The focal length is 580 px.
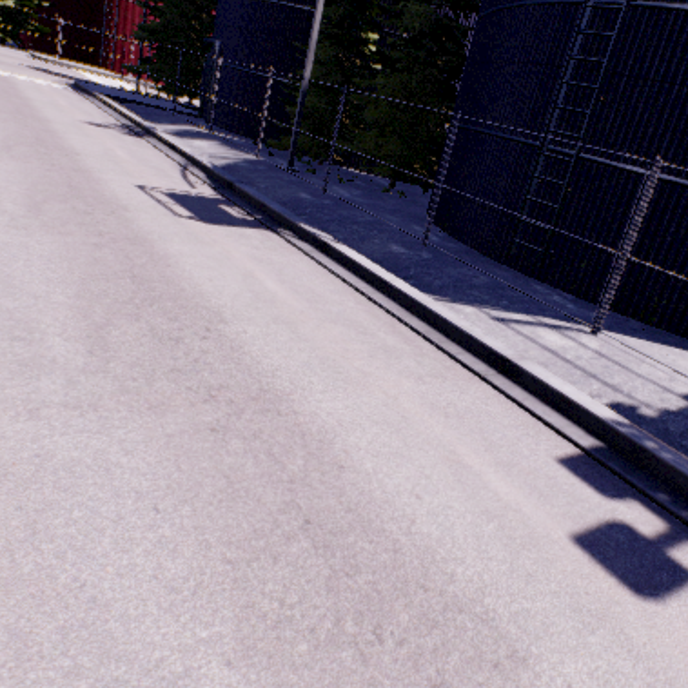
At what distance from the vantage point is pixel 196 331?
6818 millimetres

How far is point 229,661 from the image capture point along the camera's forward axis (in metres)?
3.14

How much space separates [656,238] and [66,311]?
1043 centimetres

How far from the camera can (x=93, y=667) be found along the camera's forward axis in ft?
9.94

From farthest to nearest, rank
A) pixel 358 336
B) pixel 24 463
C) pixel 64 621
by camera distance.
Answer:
1. pixel 358 336
2. pixel 24 463
3. pixel 64 621

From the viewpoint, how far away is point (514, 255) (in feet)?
44.6

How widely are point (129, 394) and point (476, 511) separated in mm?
3081

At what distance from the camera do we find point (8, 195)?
10.3 meters

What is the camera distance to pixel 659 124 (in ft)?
34.9

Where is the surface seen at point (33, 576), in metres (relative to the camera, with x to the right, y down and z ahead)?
(-1.61, 1.22, 3.46)

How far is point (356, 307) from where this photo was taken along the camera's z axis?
8764mm

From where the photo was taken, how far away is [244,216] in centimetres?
1279

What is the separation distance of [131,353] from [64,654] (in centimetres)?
335

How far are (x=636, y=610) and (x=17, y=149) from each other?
48.6 feet

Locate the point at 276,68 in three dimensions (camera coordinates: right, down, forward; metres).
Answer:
(-2.86, -12.54, 26.58)

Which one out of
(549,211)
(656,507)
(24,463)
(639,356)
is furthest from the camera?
(549,211)

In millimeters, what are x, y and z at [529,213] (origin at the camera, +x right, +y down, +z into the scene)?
(4433, -3119, 13151)

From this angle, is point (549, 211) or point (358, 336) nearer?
point (358, 336)

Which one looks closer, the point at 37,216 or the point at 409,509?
the point at 409,509

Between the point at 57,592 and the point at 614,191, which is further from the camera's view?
the point at 614,191

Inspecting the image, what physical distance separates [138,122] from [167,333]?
719 inches

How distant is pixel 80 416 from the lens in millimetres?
4903

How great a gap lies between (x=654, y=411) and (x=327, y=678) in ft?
20.2
